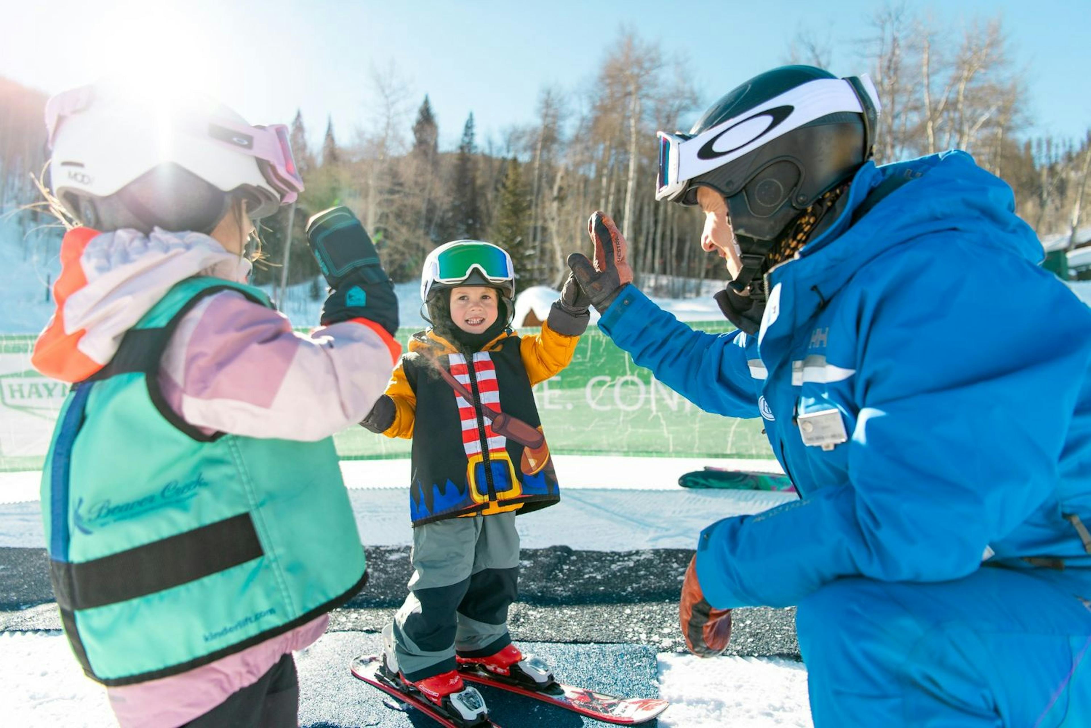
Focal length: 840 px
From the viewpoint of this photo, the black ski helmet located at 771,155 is 0.976 m away.
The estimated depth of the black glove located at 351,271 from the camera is 0.998 m.
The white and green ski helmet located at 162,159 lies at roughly 0.896 m from the camera.
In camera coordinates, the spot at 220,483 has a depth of 0.879 m.
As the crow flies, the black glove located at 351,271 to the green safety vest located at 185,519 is 0.332 m.
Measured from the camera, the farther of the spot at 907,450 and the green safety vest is the green safety vest.
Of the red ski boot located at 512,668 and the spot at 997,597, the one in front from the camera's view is the spot at 997,597.
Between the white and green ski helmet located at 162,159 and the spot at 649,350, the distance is 0.770 m.
